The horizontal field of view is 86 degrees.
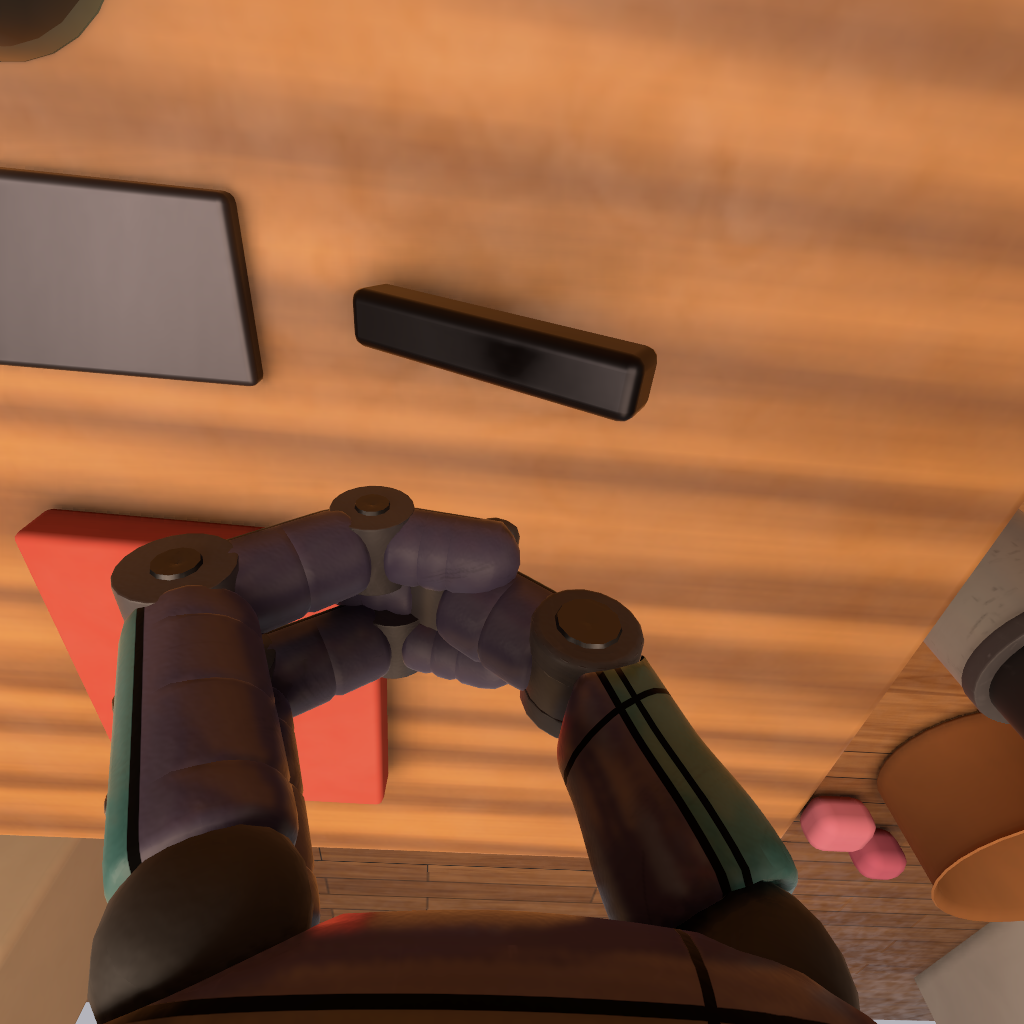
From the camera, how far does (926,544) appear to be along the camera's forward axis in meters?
0.24

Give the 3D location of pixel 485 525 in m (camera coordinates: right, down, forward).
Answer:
(-0.003, 0.002, 0.069)

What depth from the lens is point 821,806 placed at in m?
1.65

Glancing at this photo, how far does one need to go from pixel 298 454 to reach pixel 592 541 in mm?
127

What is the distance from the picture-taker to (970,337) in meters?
0.19

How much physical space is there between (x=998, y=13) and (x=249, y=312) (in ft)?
0.75

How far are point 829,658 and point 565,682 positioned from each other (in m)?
0.28

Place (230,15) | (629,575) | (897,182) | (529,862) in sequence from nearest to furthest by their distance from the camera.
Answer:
(230,15) < (897,182) < (629,575) < (529,862)

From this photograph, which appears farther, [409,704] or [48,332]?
[409,704]

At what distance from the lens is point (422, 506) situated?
0.23 m

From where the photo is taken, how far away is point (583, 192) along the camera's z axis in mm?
167

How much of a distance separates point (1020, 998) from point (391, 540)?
339.0 centimetres

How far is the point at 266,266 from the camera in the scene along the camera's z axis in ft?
0.58

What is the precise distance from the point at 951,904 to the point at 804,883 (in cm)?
64.5

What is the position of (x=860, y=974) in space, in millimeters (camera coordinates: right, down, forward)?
(1629, 2162, 2552)

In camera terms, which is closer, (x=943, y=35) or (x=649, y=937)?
(x=649, y=937)

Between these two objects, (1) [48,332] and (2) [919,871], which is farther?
(2) [919,871]

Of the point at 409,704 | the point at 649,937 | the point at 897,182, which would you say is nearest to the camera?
the point at 649,937

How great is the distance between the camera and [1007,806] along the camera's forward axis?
51.25 inches

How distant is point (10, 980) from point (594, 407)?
4.418 feet

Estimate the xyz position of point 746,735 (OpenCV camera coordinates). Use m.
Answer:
(0.136, 0.130, 0.317)

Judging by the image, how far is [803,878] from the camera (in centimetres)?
201.5

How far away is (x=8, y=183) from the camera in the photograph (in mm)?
157
